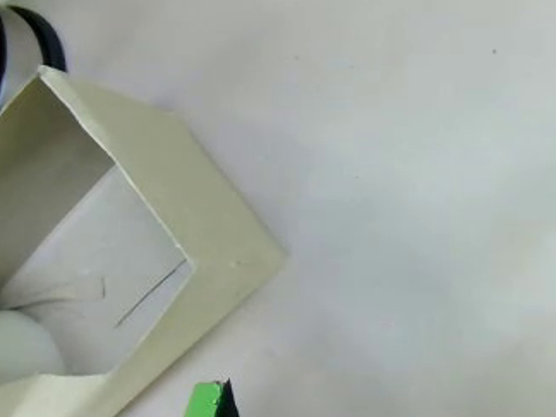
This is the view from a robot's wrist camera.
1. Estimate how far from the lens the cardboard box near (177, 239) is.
17.2 cm
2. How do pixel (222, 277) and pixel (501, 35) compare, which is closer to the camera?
pixel (222, 277)
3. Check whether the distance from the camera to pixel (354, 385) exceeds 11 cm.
yes
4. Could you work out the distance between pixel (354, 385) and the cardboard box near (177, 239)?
10.8 cm
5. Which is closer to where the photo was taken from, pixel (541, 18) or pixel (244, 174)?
pixel (541, 18)
